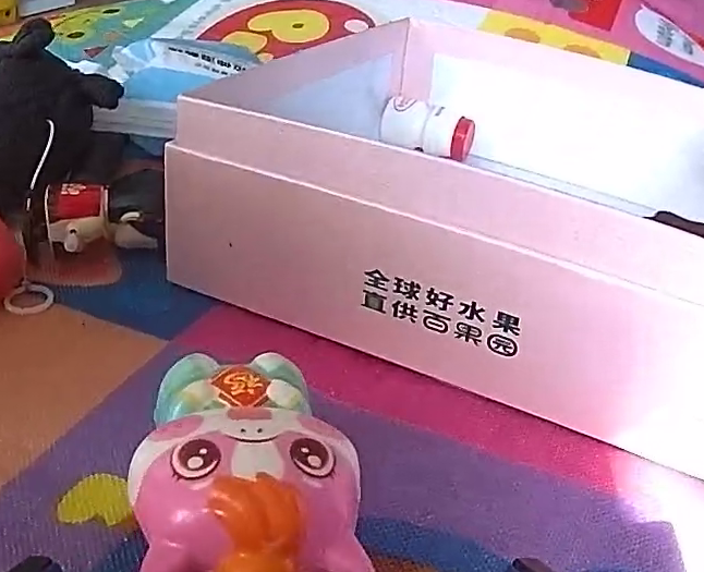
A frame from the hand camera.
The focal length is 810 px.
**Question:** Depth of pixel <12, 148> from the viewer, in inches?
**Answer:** 11.7

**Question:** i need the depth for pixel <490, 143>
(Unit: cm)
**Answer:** 40.4

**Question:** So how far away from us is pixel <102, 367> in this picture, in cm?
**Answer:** 23.5

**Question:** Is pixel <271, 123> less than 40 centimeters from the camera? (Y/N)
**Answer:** Y

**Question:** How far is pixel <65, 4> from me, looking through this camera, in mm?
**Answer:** 2002

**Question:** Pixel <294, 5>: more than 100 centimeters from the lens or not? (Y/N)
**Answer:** N

